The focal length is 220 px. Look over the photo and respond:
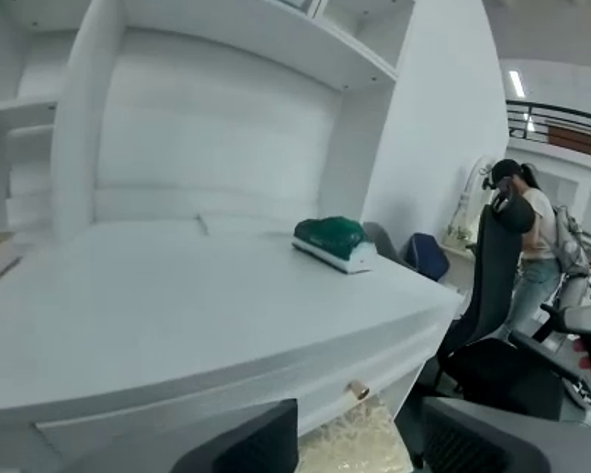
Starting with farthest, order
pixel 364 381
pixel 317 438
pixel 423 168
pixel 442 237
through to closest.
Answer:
pixel 442 237, pixel 423 168, pixel 317 438, pixel 364 381

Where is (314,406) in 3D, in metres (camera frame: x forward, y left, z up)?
(0.206, -0.011, -0.193)

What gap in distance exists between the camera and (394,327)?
0.799 ft

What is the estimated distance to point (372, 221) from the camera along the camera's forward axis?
1.014 meters

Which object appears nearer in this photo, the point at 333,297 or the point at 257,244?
the point at 333,297

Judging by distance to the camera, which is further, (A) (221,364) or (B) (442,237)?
(B) (442,237)

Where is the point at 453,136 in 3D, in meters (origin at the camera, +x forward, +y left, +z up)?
(1.145, -0.921, 0.691)

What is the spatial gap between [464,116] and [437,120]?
1.186 feet

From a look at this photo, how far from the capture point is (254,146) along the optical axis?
0.700m

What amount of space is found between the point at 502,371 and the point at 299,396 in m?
0.865

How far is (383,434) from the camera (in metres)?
0.327

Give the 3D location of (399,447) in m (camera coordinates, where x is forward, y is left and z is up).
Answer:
(0.295, -0.197, -0.450)

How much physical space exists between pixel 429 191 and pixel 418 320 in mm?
1164

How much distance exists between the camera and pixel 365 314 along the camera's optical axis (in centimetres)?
24.3

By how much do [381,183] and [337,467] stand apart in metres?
1.048

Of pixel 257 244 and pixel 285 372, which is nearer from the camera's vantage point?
pixel 285 372

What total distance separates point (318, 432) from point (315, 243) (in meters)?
0.393

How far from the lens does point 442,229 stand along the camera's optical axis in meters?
1.368

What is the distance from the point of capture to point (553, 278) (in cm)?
65.5

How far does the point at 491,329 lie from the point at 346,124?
1.002 metres

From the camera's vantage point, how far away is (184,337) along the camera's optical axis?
0.567 feet

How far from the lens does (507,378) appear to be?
0.430 m

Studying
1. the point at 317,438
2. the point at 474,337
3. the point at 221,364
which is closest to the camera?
the point at 221,364
